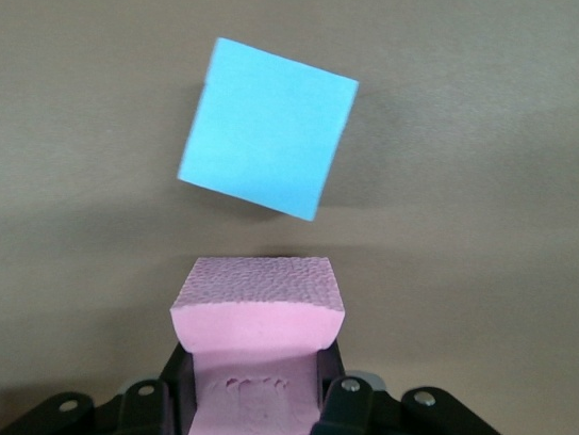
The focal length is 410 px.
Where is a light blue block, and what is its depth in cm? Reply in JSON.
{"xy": [273, 114], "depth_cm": 16.6}
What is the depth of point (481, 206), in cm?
22.7
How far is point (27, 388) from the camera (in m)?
0.242
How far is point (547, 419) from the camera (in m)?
0.237
